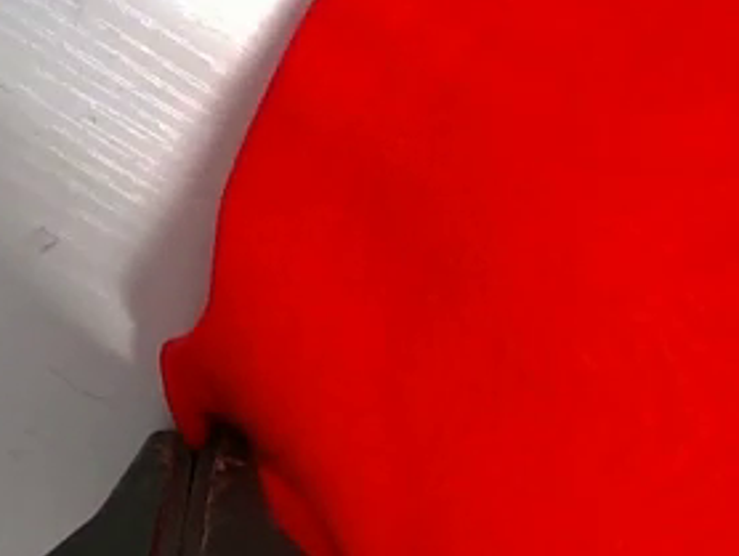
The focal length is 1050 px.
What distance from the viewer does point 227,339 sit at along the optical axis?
0.468 feet

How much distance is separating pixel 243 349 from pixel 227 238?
0.67 inches

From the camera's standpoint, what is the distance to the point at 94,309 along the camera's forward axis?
0.14m

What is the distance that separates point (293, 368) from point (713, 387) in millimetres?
70

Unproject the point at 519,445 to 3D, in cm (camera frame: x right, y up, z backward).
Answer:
(2.3, -2.7, -16.8)

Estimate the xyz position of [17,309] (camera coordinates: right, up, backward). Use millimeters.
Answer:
(-46, -4, -132)

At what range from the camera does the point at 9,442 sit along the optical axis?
14.0 centimetres

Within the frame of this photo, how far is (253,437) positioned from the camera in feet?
0.49

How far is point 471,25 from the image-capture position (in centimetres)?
13.5

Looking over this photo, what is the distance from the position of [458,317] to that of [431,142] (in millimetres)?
28

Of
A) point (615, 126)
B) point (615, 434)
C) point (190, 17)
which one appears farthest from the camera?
point (615, 434)

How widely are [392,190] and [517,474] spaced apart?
0.183ft

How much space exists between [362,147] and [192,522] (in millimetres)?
57

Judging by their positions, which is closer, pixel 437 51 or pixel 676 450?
pixel 437 51

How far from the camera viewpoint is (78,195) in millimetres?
128

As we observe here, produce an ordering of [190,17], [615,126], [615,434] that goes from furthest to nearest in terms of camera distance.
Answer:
[615,434]
[615,126]
[190,17]

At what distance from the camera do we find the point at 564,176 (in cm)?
14.8

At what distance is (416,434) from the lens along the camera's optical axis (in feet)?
0.53

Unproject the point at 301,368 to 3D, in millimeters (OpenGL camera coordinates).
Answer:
(-10, -13, -149)

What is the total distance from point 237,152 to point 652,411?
8.2 cm

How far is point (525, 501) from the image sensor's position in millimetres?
174

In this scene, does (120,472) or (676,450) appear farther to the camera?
(676,450)
